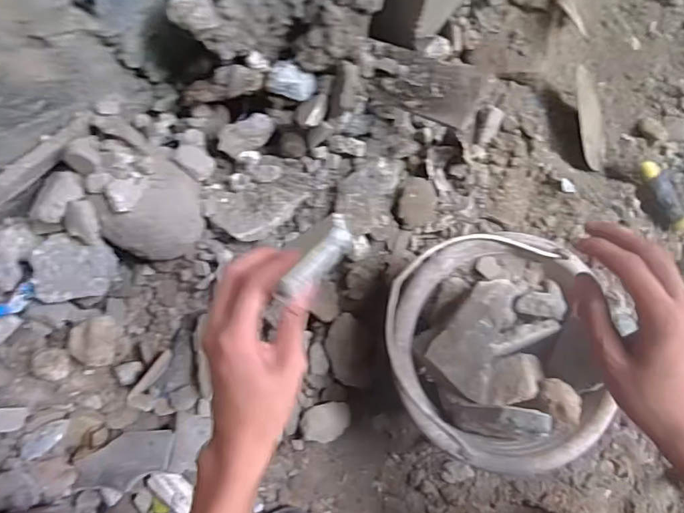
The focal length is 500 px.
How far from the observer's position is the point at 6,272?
555 millimetres

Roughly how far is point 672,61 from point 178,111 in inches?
25.37

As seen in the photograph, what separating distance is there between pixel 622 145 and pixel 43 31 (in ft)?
2.18

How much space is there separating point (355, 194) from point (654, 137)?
420 mm

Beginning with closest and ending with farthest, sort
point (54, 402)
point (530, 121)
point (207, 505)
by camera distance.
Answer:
point (207, 505) → point (54, 402) → point (530, 121)

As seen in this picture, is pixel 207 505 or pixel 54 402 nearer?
pixel 207 505

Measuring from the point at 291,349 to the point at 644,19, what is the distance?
2.130 ft

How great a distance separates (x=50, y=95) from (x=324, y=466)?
51.0 centimetres

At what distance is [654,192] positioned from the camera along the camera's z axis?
2.066ft

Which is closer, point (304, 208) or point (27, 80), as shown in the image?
point (27, 80)

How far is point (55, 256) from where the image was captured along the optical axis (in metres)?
0.55

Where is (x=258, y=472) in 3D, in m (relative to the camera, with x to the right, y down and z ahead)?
(-0.058, 0.152, 0.344)

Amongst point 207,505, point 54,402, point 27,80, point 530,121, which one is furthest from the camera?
point 530,121

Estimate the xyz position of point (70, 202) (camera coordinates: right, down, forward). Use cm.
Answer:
(-27.1, -5.2, 53.2)

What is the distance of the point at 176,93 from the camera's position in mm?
607

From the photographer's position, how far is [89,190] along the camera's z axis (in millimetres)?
536

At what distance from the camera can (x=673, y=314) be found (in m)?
0.30

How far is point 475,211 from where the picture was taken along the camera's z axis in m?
0.65

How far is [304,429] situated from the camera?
58.8 centimetres

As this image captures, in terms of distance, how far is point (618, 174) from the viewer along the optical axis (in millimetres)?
675

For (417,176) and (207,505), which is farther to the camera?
(417,176)

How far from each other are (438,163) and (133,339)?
1.405 feet

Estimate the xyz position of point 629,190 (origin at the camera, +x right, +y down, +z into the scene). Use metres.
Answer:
(0.381, -0.086, 0.642)
